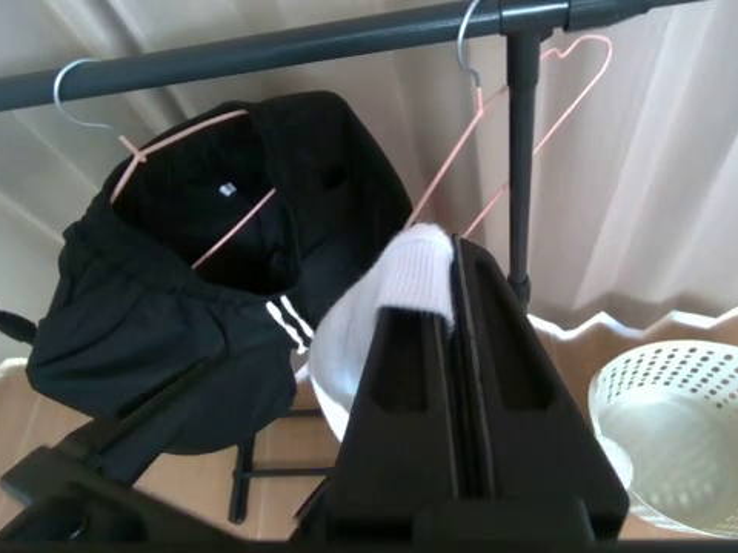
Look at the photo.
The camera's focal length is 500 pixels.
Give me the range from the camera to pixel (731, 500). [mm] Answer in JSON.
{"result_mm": 1013}
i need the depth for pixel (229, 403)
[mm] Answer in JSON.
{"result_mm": 688}
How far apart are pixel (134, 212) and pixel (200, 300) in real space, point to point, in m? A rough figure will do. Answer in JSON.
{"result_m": 0.11}
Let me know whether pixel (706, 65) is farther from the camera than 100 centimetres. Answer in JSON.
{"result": false}
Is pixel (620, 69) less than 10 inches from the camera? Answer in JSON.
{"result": false}
